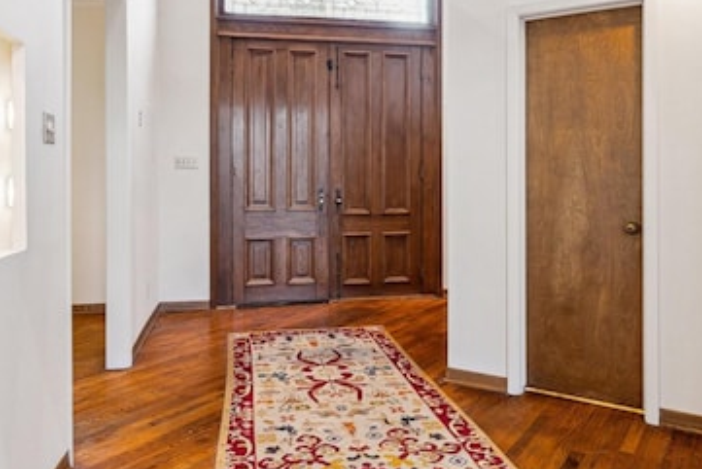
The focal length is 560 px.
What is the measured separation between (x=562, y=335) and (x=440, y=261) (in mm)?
2488

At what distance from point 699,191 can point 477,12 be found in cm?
152

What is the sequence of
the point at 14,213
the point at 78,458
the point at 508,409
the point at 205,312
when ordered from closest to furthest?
the point at 14,213 → the point at 78,458 → the point at 508,409 → the point at 205,312

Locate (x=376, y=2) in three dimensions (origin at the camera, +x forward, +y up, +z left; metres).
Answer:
(5.32, 2.26, -0.25)

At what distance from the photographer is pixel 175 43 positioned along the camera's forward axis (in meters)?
4.89

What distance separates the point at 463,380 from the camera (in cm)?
338

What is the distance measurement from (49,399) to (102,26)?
350cm

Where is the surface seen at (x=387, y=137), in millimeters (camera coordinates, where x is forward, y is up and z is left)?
(5427, 957, -361)

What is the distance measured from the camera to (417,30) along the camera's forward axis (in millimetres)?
5383

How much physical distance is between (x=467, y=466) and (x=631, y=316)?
125cm

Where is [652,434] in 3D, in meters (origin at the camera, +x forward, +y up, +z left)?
(2.74, -0.93, -1.42)

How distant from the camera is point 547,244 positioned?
3.17m

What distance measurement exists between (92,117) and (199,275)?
63.7 inches

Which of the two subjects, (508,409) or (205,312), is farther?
(205,312)

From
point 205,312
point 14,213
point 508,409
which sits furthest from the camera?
point 205,312

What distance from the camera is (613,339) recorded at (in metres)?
3.02

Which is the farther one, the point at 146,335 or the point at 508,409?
the point at 146,335

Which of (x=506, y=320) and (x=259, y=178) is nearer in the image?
(x=506, y=320)

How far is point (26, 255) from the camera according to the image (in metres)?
1.88

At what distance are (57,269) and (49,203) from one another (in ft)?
0.93

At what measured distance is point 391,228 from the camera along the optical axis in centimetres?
553

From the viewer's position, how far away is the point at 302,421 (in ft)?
9.12

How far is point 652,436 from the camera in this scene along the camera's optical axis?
107 inches
